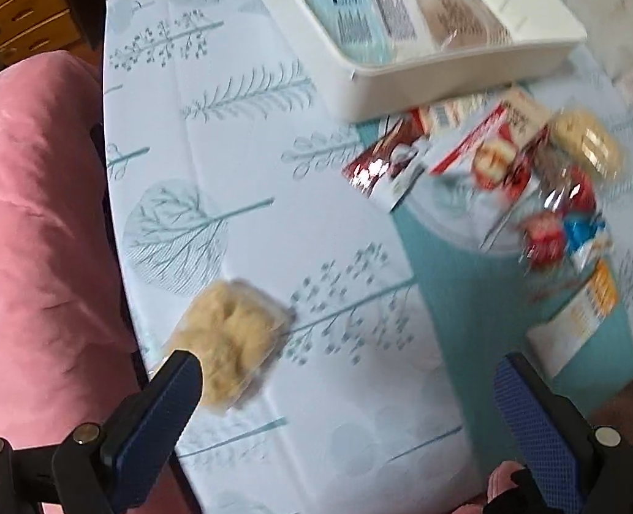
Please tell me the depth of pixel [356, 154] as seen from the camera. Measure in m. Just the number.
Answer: 0.317
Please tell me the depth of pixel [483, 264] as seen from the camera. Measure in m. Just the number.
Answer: 0.302
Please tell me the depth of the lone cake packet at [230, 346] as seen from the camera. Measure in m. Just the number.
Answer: 0.249
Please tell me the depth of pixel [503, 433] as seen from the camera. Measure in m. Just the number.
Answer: 0.269
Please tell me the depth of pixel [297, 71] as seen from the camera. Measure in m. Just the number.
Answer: 0.335
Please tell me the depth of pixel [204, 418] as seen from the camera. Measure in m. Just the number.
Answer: 0.256
